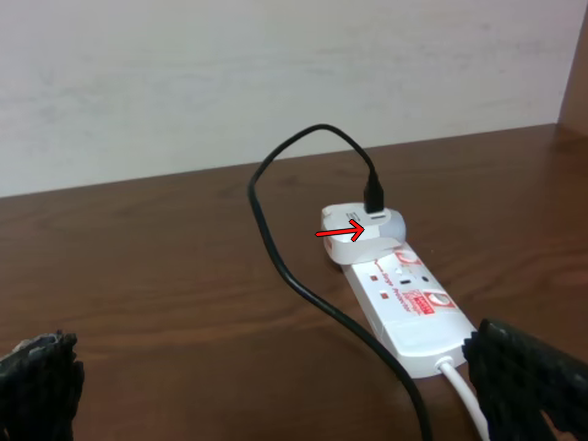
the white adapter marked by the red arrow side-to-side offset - right: 8.5 cm
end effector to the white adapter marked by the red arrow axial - 23.3 cm
